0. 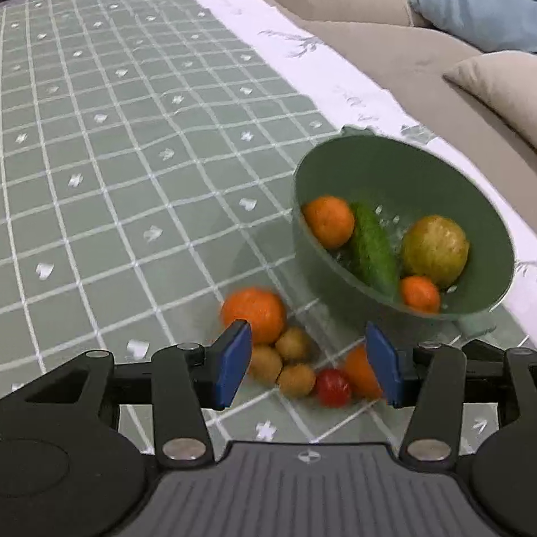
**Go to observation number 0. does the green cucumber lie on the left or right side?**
right

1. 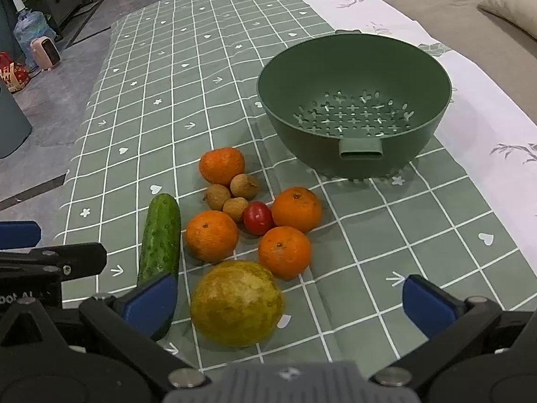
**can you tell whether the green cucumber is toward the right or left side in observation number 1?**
left

